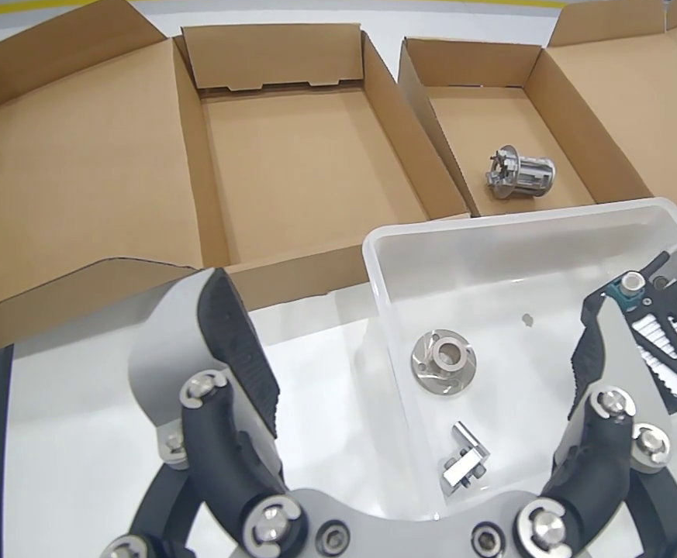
- the spot at (648, 157) z distance from camera: 37cm.
- the spot at (67, 103) distance from viewpoint: 40cm.
- distance camera to the spot at (538, 471): 27cm.
- the spot at (616, 253) camera distance: 35cm.
- the spot at (39, 190) to the spot at (538, 471) dist: 49cm.
- farther from camera (the bin seen at (516, 220) vs the spot at (237, 171)): The spot at (237, 171).
- distance between the bin seen at (516, 220) and the spot at (616, 253): 16cm.
